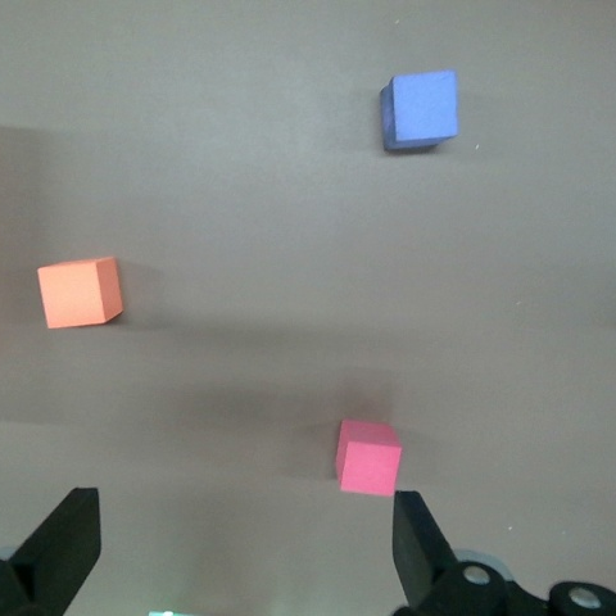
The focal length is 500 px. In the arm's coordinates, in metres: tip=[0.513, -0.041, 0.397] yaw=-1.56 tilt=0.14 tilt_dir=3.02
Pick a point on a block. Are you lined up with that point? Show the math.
Block: at (80, 289)
Spot straight below the gripper: (276, 288)
Offset right in the picture ≈ -0.196 m
Offset up in the picture ≈ 0.013 m
Picture right, in the arm's axes = (cos(yaw), sin(yaw)) = (cos(-1.56), sin(-1.56)) = (0.011, -1.000)
Picture up, in the arm's axes = (-sin(yaw), cos(yaw)) = (1.000, 0.011)
Move = offset right * picture right + offset up * picture up = -0.196 * (0.011, -1.000) + 0.013 * (1.000, 0.011) = (0.011, 0.196) m
Target = tip + move = (0.513, -0.041) + (0.011, 0.196) = (0.524, 0.155) m
Distance to move = sqrt(0.011^2 + 0.196^2) = 0.196 m
Lined up (within 0.02 m)? 0.196 >= 0.02, so no
